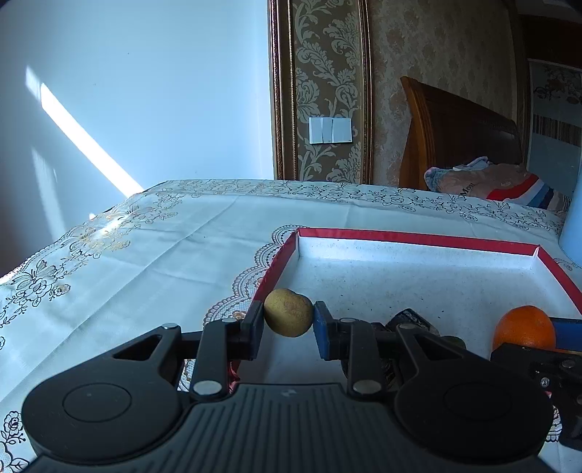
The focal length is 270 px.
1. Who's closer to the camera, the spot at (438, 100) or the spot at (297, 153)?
spot at (297, 153)
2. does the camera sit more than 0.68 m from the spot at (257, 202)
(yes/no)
no
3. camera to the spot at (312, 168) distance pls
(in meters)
0.897
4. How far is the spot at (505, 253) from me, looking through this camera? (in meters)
0.246
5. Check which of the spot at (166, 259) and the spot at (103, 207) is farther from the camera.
spot at (103, 207)
